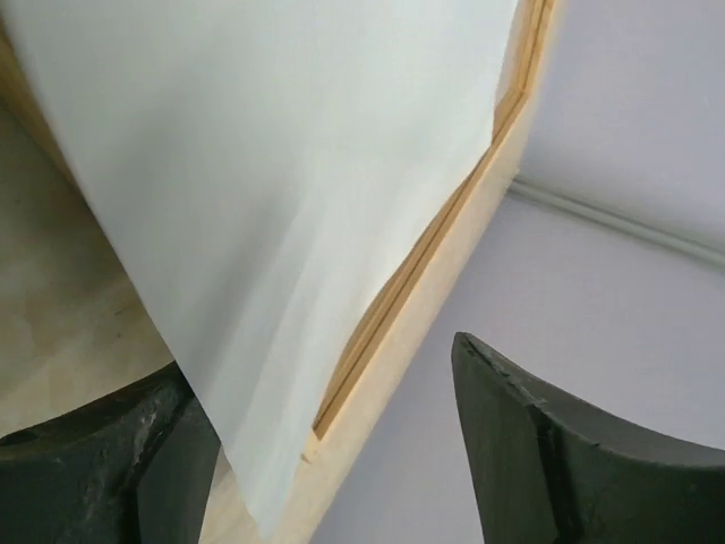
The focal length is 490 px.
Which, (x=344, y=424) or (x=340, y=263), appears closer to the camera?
(x=340, y=263)

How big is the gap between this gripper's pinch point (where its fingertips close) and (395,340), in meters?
0.374

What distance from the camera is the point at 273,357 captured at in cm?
23.9

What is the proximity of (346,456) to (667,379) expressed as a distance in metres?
0.470

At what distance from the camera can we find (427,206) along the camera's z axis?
41.0 cm

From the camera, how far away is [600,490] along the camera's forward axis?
2.47 inches

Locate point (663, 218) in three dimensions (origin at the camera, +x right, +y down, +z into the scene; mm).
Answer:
(485, -87, 790)

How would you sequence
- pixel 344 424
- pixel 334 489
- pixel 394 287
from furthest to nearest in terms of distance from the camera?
pixel 334 489 > pixel 344 424 > pixel 394 287

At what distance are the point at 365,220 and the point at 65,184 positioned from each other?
19.0 centimetres

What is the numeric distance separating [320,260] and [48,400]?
140 millimetres

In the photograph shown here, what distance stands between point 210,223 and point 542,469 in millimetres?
119

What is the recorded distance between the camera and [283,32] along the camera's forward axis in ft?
0.516

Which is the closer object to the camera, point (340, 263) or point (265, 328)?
point (265, 328)

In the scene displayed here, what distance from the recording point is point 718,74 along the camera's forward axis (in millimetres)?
598

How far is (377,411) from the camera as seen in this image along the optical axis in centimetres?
57.2

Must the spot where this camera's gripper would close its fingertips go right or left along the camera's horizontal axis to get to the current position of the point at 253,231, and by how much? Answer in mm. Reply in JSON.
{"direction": "left", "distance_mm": 35}

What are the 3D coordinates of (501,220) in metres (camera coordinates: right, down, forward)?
(0.237, -0.088, 0.840)

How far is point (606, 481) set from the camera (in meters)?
0.062

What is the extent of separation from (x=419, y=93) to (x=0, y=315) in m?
0.242

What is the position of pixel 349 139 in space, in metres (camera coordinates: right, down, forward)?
(-0.006, -0.062, 0.231)

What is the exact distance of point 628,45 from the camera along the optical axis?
0.623 metres

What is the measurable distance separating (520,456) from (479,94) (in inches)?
14.68

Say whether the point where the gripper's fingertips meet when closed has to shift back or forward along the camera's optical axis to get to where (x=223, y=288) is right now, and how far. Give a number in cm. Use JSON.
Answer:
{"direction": "forward", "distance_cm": 2.8}

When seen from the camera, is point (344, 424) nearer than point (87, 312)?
No

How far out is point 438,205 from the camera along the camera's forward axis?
1.437 feet

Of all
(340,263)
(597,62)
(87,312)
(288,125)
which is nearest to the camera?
(87,312)

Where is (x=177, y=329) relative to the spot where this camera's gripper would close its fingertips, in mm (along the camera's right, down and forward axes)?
(-55, -3, 11)
